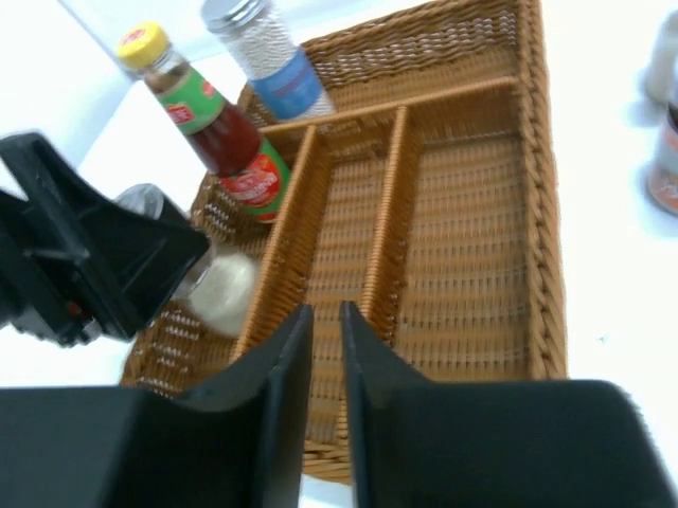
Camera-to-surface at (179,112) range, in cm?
28.2 centimeters
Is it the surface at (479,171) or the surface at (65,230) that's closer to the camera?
the surface at (65,230)
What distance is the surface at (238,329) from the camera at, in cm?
31.6 centimeters
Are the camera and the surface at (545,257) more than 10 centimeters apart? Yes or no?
yes
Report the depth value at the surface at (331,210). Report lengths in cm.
37.6 centimeters
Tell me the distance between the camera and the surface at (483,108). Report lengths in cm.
31.6 centimeters
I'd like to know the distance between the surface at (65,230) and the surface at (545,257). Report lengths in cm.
23.0 centimeters
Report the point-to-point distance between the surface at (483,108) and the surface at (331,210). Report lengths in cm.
15.0 centimeters
